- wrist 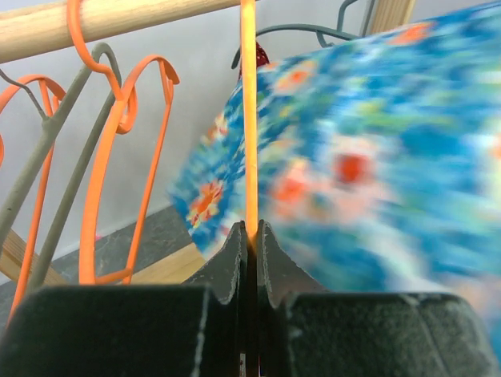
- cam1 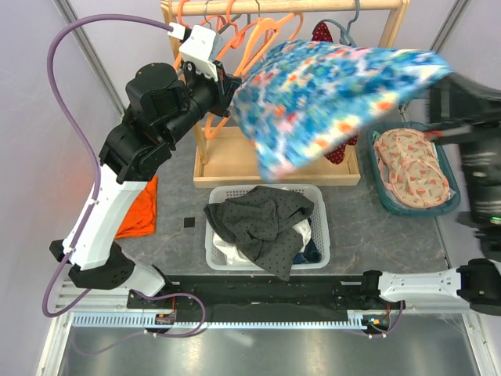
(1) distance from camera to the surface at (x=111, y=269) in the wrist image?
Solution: Roughly 69.9 cm.
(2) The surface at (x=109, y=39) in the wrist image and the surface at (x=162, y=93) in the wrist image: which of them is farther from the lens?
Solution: My answer is the surface at (x=162, y=93) in the wrist image.
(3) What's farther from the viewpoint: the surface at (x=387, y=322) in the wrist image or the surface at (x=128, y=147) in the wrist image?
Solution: The more distant is the surface at (x=128, y=147) in the wrist image.
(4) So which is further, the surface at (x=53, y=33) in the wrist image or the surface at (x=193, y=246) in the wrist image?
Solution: That would be the surface at (x=193, y=246) in the wrist image.
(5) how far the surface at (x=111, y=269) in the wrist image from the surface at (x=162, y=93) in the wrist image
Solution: Just about 40.0 cm.
